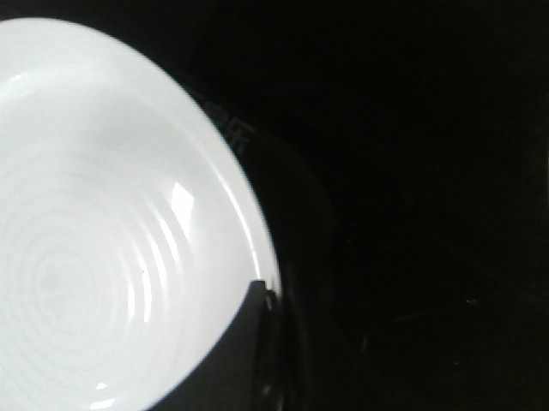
Operator: I want to know how far pixel (418, 170) is from pixel (24, 38).
[A] 154 mm
[B] 71 mm
Robot: [A]
Operator: How far is pixel (521, 269) from me, looking through this camera?
[A] 291 mm
[B] 175 mm
[C] 485 mm
[D] 807 mm
Robot: [B]
Operator: What's the camera depth reading for pixel (421, 330)?
[A] 125 mm
[B] 183 mm
[C] 85 mm
Robot: [B]
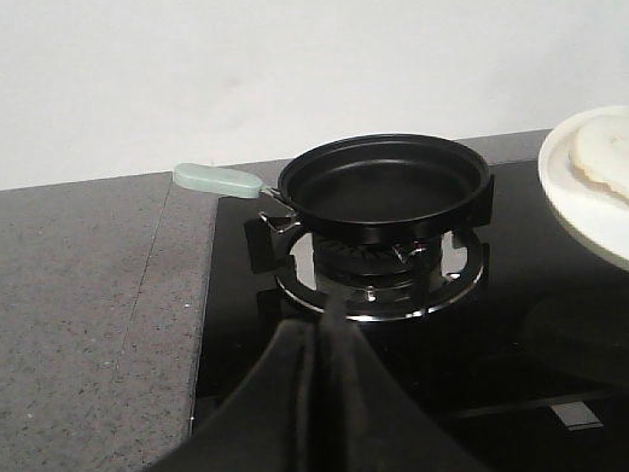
Operator: I want to know how far pixel (5, 187) is from pixel (357, 372).
[A] 1406 mm
[B] 748 mm
Robot: [B]
Operator: How far is pixel (595, 420) from me, looking through this camera?
[A] 130 mm
[B] 347 mm
[C] 212 mm
Robot: [B]
Operator: What's the camera depth reading for pixel (588, 66)?
[A] 373 mm
[B] 730 mm
Robot: [B]
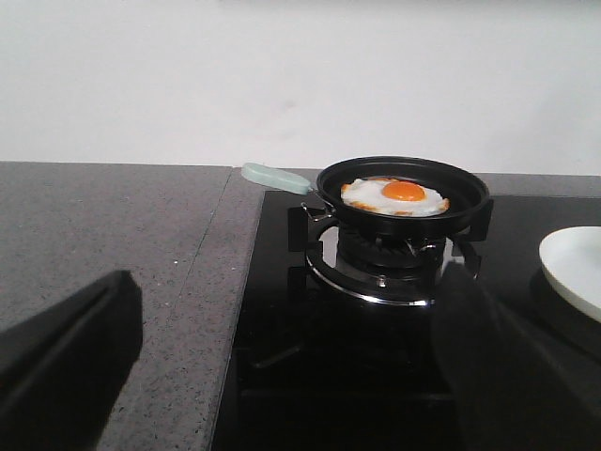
Operator: I want to know how far pixel (172, 388) is from pixel (325, 263).
[A] 187 mm
[B] 332 mm
[C] 590 mm
Robot: [A]
Operator: How far is pixel (540, 416) from me, looking through this camera?
[A] 72 mm
[B] 18 mm
[C] 35 mm
Robot: [A]
Operator: What's the camera depth reading for pixel (172, 388)?
[A] 334 mm
[B] 173 mm
Robot: [A]
